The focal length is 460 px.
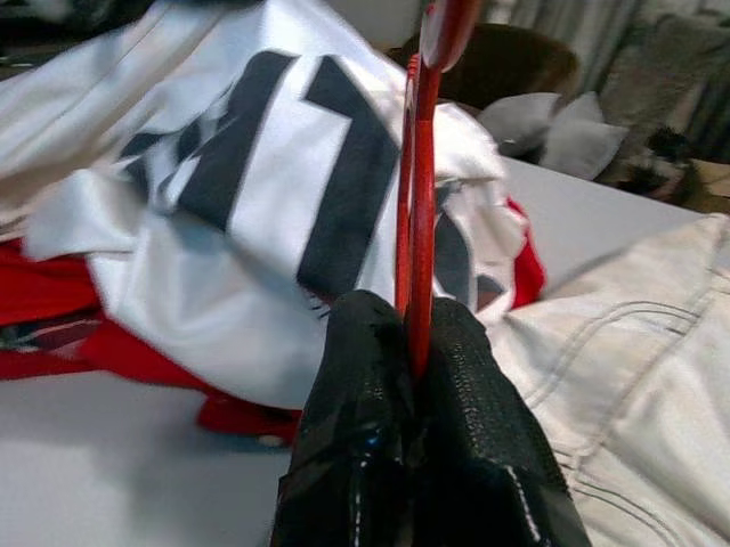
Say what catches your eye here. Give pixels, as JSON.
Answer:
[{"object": "red wire", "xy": [418, 205]}]

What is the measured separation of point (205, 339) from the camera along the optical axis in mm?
210

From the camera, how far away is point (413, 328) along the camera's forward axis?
0.071 meters

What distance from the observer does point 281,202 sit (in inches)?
7.21

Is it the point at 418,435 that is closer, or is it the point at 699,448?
the point at 418,435

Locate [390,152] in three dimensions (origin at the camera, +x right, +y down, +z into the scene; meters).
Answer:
(0.012, -0.051, 0.198)

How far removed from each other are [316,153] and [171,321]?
0.333ft

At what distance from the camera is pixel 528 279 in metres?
0.362

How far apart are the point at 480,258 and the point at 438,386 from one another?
232mm

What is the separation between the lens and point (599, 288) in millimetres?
298

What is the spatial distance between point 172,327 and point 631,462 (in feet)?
0.720

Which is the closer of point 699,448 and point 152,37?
point 699,448

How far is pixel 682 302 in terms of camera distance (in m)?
0.281

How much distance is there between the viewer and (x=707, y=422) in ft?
0.712

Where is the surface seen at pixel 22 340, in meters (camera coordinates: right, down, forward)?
(-0.158, 0.032, 0.214)

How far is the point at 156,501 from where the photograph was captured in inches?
7.96

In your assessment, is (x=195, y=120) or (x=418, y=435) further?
(x=195, y=120)

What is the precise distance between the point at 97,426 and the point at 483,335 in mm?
222
